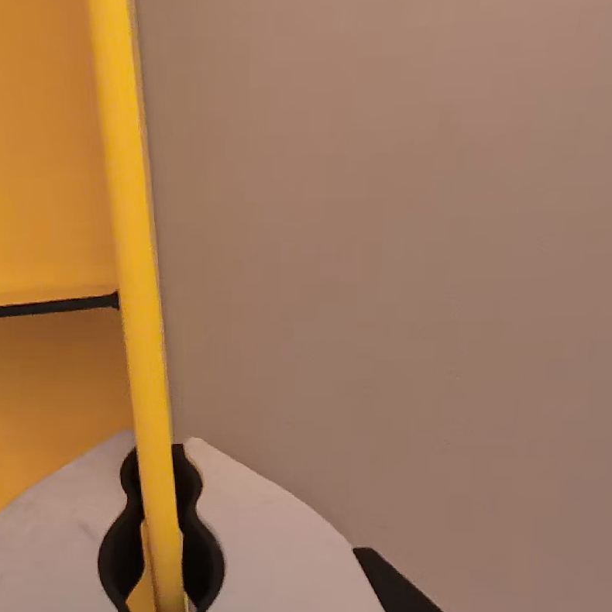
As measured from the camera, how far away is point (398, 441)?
0.195 m

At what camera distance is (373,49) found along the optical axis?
0.618 feet

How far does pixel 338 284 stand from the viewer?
7.53 inches

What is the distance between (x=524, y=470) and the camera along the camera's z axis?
19.9cm

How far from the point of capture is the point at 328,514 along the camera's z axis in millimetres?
195

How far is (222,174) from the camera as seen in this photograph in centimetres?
18.7

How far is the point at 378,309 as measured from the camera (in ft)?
0.631

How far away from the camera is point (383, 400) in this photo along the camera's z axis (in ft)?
0.638
